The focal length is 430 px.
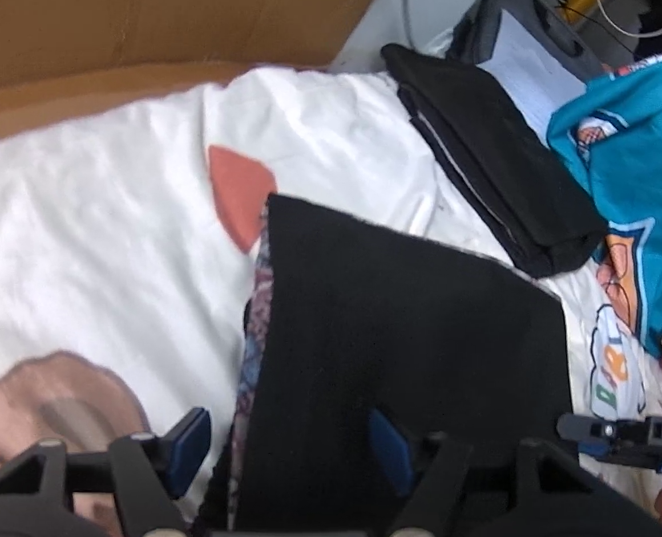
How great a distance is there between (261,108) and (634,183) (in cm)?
46.9

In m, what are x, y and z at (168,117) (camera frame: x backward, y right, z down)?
(-0.257, -0.106, -0.105)

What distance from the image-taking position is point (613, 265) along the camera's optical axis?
1.587ft

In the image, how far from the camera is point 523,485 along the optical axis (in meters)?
0.068

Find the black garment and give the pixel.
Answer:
(408, 348)

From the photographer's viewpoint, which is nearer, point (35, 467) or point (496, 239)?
point (35, 467)

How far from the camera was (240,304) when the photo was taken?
21.4 cm

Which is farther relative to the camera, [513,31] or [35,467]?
[513,31]

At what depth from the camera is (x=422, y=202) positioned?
0.322m

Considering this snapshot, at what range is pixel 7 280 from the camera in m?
0.155

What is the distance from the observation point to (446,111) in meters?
0.401

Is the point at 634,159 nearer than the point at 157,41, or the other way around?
the point at 157,41

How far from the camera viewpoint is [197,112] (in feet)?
0.891

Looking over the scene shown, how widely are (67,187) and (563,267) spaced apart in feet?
1.466

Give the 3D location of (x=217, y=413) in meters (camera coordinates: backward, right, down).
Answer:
(-0.176, -0.050, 0.065)

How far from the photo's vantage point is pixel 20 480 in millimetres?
63

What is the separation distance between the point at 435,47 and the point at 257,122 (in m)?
0.359
